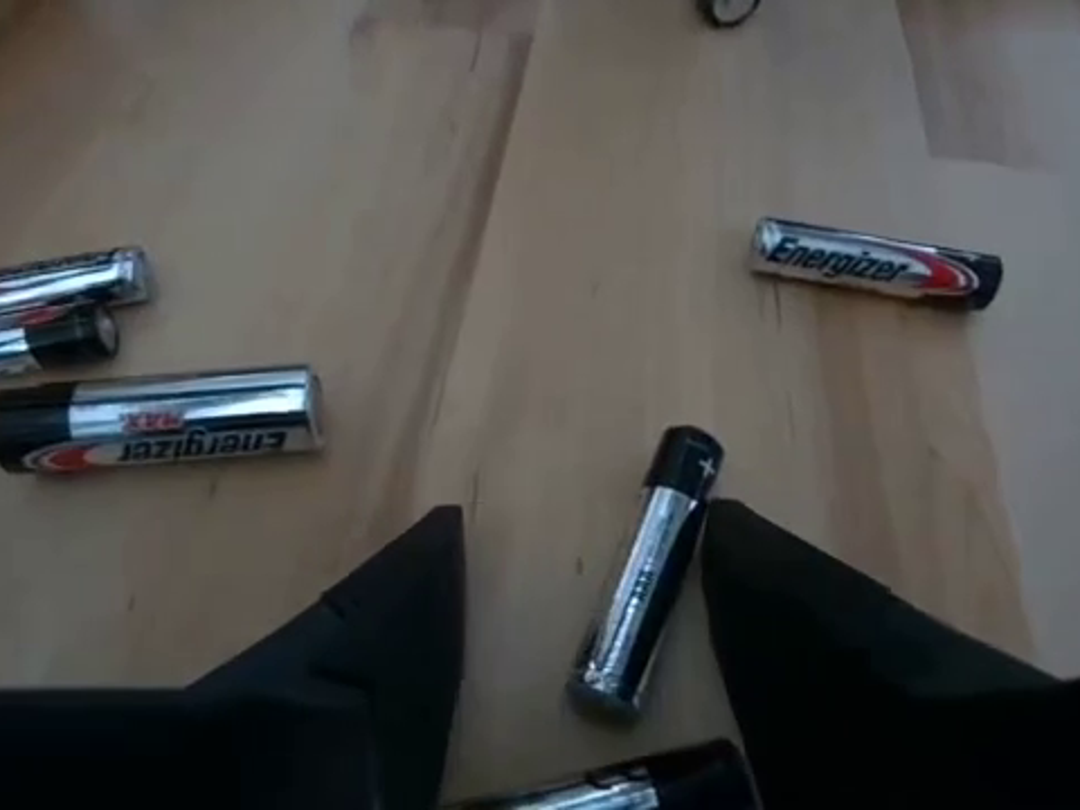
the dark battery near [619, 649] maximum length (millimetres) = 45
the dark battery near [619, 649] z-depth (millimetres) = 99
